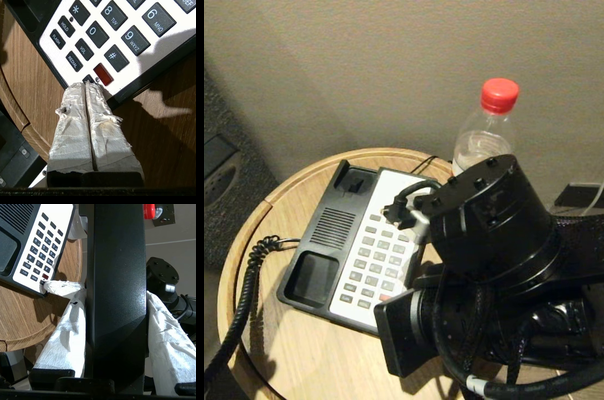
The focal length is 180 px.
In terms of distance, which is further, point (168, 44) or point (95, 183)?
point (168, 44)

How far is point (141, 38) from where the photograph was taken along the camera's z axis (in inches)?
4.74

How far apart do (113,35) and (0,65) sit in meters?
0.170

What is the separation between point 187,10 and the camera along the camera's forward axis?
10.8 centimetres

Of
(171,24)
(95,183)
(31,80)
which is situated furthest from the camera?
(31,80)

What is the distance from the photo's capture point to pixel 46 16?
5.79 inches

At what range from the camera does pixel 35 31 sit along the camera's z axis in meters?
0.156

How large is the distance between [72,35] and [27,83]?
9.1 cm

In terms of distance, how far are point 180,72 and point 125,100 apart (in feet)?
0.144

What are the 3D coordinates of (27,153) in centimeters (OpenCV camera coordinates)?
(-14.8, 11.7, 35.3)

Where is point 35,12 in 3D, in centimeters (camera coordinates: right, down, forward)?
(-5.9, -8.1, 15.9)

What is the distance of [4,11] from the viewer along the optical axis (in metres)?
0.206

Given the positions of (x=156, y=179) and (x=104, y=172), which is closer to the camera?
(x=104, y=172)

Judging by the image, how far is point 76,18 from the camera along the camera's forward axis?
13.5cm

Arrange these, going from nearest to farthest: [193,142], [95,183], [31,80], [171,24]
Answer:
[95,183] → [171,24] → [193,142] → [31,80]

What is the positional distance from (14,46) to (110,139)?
7.21 inches

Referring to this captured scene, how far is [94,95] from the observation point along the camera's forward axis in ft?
0.382

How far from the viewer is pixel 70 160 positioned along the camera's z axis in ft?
0.223

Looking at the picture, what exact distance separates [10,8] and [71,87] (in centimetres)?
11.5

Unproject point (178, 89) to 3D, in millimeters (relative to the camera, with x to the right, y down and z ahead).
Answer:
(59, -6, 141)

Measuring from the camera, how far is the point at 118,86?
133 millimetres

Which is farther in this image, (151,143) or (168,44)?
(151,143)

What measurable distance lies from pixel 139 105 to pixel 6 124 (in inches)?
13.02
